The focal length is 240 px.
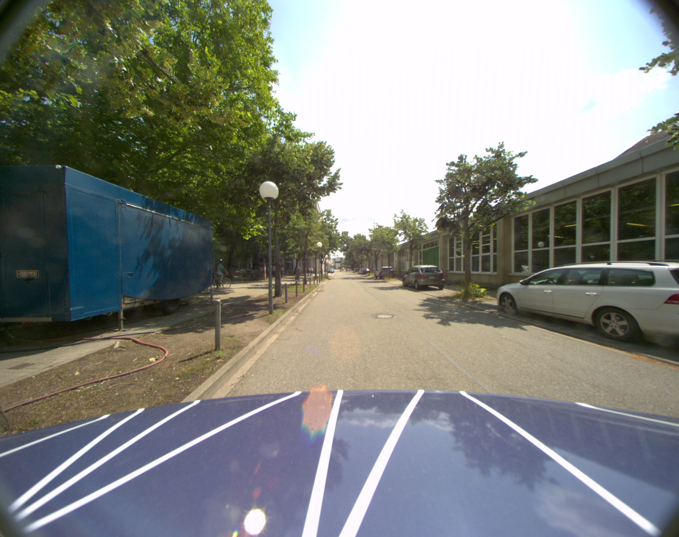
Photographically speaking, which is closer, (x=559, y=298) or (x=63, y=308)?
(x=63, y=308)

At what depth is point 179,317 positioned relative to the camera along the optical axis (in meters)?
7.09

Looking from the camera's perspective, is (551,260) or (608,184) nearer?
(608,184)

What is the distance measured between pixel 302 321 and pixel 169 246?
417 centimetres

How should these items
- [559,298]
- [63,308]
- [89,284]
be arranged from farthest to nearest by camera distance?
[559,298], [89,284], [63,308]

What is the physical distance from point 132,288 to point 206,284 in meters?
2.87

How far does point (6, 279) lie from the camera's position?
3.87 m

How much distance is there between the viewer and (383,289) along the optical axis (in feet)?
59.2

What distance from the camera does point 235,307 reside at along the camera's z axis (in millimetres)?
8850

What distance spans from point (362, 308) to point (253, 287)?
1033 cm

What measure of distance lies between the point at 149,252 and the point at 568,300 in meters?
9.70

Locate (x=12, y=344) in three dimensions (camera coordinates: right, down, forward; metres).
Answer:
(-6.09, 1.36, 4.43)

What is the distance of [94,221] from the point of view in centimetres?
440

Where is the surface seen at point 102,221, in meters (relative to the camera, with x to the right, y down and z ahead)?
(-4.55, -0.95, 4.55)

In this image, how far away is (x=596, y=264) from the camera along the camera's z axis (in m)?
9.80

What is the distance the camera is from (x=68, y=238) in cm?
397

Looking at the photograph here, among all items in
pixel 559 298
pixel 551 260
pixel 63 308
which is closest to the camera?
pixel 63 308

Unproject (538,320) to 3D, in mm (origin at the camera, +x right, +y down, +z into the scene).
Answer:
(5112, 1275, 6162)

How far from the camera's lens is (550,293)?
19.0 ft

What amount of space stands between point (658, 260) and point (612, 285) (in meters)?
4.59

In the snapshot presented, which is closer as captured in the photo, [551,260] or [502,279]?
[551,260]

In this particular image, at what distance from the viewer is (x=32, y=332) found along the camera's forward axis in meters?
5.41

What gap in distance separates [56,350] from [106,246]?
1.96 metres
